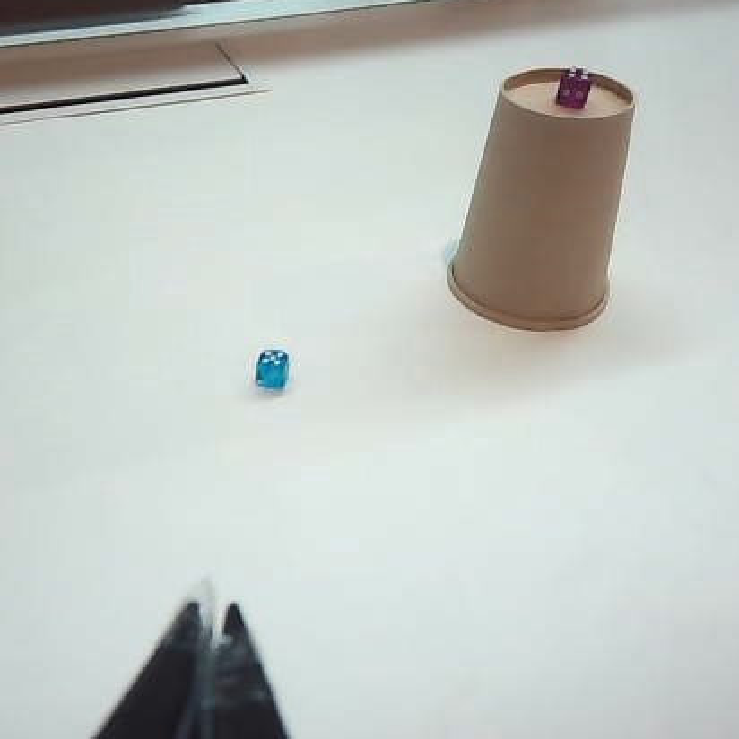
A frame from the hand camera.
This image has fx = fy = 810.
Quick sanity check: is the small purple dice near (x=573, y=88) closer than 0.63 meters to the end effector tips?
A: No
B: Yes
B: Yes
